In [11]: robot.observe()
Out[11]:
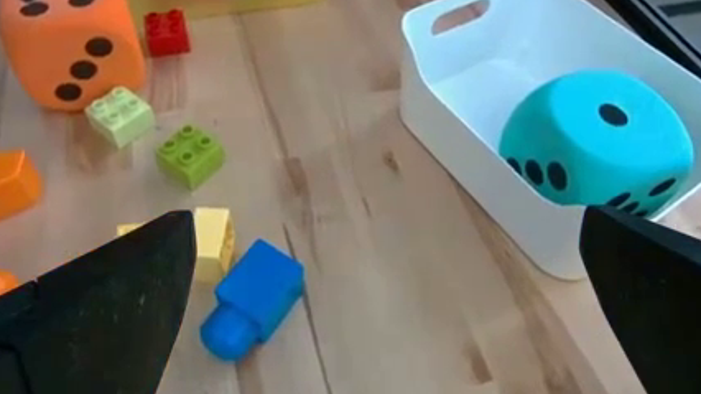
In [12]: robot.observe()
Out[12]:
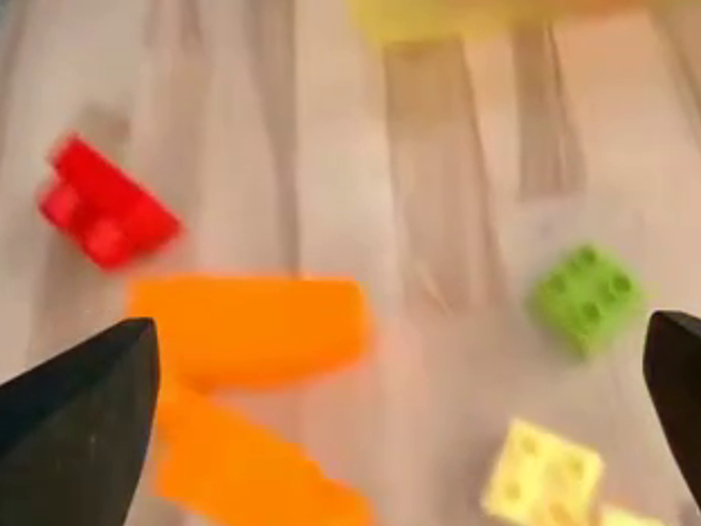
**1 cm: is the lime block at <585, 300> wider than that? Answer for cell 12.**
yes

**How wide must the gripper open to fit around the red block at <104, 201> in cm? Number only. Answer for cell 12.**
3.8

